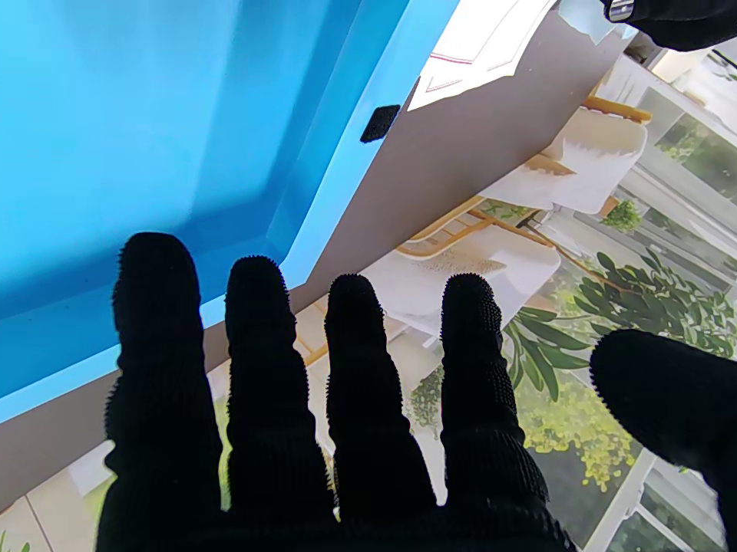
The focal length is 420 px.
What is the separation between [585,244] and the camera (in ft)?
2.425

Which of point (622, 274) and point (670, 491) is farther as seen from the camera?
point (622, 274)

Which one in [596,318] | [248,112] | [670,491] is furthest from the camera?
[596,318]

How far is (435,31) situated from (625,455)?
1.715 ft

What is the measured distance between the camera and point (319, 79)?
26.0 centimetres

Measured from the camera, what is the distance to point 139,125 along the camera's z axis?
192 millimetres

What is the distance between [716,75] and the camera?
156.4 centimetres

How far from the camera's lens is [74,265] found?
22.7 centimetres

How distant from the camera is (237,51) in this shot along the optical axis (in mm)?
201

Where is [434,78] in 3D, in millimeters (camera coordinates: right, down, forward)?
(58, -173, 367)

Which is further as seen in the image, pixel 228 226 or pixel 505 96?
pixel 505 96

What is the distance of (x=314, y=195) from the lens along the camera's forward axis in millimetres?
250

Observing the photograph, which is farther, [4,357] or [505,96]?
[505,96]

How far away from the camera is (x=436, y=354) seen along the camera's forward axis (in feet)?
1.831

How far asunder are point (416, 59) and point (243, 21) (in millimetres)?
85

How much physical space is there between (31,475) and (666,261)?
93.3 centimetres

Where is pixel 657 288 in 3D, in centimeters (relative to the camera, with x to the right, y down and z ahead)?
(46.9, 2.1, 69.4)

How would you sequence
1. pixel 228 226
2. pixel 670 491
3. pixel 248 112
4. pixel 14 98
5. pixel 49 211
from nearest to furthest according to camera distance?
pixel 14 98 → pixel 49 211 → pixel 248 112 → pixel 228 226 → pixel 670 491

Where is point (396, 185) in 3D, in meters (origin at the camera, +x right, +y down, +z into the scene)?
(0.032, -0.106, 0.489)

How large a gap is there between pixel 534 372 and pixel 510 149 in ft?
1.279

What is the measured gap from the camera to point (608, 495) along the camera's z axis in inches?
18.72

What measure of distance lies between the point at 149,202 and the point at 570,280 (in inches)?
24.72

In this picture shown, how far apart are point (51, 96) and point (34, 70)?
1.2 centimetres
